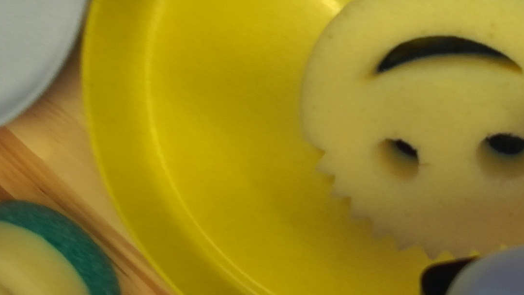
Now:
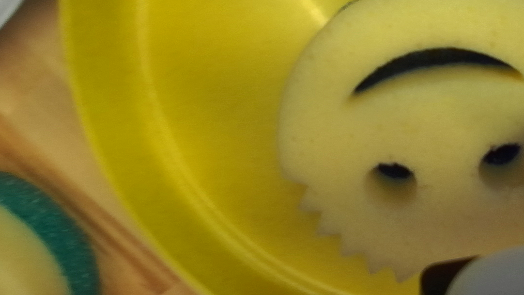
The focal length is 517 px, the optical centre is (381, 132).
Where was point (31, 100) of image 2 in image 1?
[63, 147]
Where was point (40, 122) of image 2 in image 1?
[71, 165]
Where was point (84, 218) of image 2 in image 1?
[108, 245]
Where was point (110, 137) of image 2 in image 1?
[125, 184]
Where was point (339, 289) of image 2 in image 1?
out of view
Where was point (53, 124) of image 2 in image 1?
[82, 167]
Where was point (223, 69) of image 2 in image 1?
[218, 127]
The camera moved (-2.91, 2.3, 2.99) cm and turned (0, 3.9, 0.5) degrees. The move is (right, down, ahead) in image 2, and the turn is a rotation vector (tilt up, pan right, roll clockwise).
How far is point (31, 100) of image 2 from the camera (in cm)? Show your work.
Match in image 1: (63, 147)
Lens distortion: small
Corrected for the turn = (63, 147) rotated by (0, -3.9, -0.5) degrees = (12, 151)
Shift in y = 151 - 100 = 51 px
Pixels from centre = 151 - 132 = 19 px
Depth = (focal length · move down - pixels from centre · move ahead) / shift = (517 · 2.3 - 19 · 2.99) / 51 = (1189.1 - 56.81) / 51 = 1132.29 / 51 = 22.2 cm
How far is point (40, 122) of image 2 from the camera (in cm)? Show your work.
Match in image 1: (71, 165)
Lens distortion: small
Corrected for the turn = (71, 165) rotated by (0, -3.9, -0.5) degrees = (21, 169)
Shift in y = 169 - 122 = 47 px
Pixels from centre = 169 - 132 = 37 px
Depth = (focal length · move down - pixels from centre · move ahead) / shift = (517 · 2.3 - 37 · 2.99) / 47 = (1189.1 - 110.63) / 47 = 1078.47 / 47 = 22.9 cm
